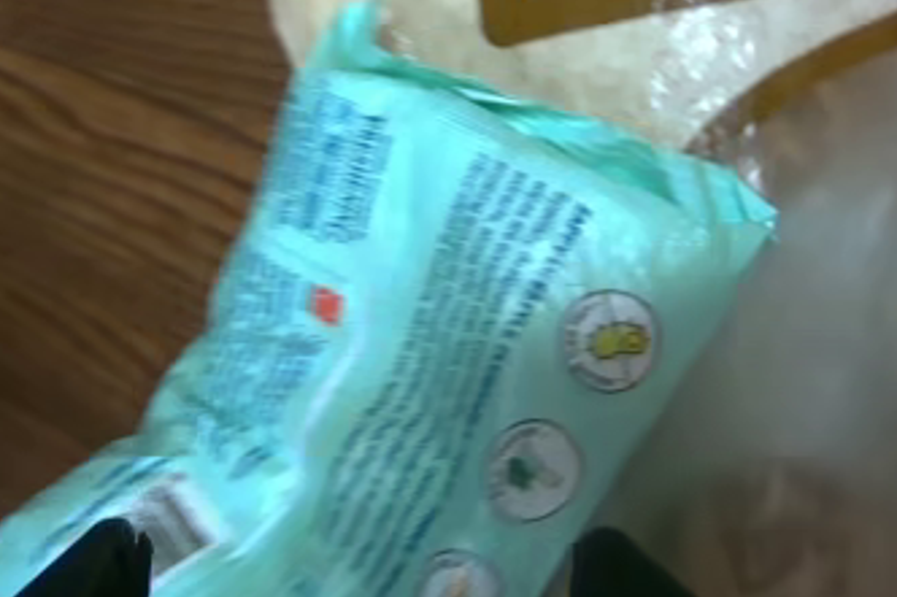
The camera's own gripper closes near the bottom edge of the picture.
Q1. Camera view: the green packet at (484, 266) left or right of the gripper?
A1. Right.

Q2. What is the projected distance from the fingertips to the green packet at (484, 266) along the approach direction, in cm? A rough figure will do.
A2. About 3 cm along the axis.

